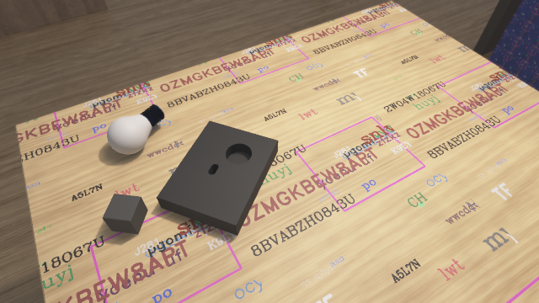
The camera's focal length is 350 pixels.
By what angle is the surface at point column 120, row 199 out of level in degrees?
0
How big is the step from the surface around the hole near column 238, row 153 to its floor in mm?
17
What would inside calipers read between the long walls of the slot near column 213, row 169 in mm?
10
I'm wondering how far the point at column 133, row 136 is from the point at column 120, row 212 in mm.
108
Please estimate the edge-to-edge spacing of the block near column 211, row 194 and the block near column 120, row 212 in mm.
15
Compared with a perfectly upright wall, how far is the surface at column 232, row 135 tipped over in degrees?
90
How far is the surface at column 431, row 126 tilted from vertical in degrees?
90
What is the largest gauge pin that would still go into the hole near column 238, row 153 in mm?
34
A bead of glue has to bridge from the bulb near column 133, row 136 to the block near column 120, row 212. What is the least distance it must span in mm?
71
